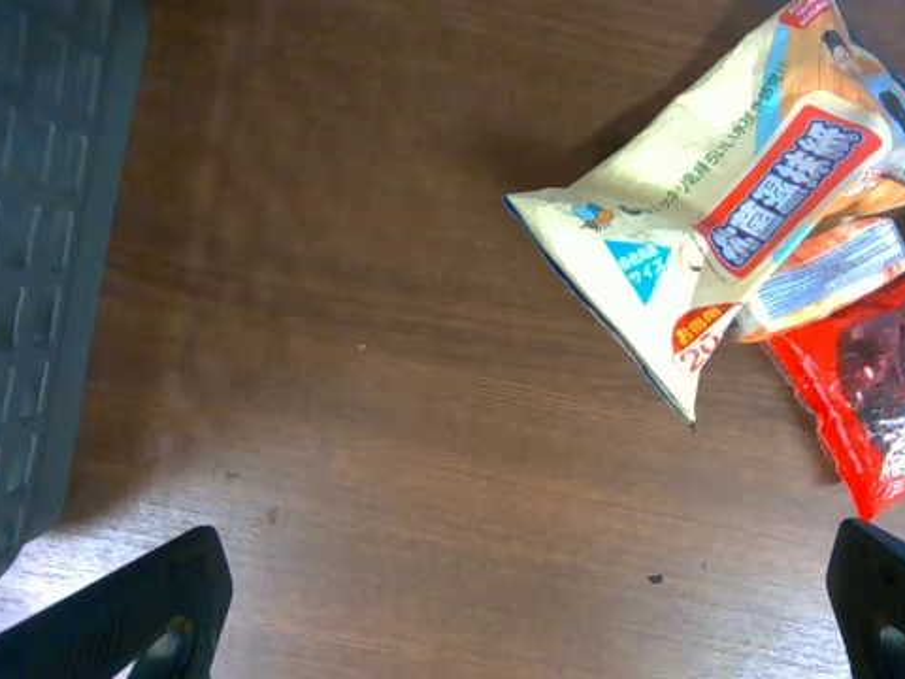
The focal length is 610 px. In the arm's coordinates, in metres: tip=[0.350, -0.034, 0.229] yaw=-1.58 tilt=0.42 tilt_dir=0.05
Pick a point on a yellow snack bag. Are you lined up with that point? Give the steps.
Yellow snack bag: at (798, 142)
Where the gripper would land: (543, 389)
Gap right in the picture ≈ 0.116 m
Gap up in the picture ≈ 0.121 m
Picture right, in the arm's axes = (cos(yaw), sin(yaw)) = (cos(-1.58), sin(-1.58)) = (-0.009, -1.000)
Picture up, in the arm's axes = (-sin(yaw), cos(yaw)) = (1.000, -0.009)
Move = gap right × picture right + gap up × picture up = 0.116 × (-0.009, -1.000) + 0.121 × (1.000, -0.009) = (0.120, -0.117) m
New position = tip + move = (0.350, -0.034) + (0.120, -0.117) = (0.470, -0.151) m
Length of the move = √(0.120² + (-0.117)²) = 0.168 m
Lined up (within 0.02 m)? 0.168 ≥ 0.02, so no
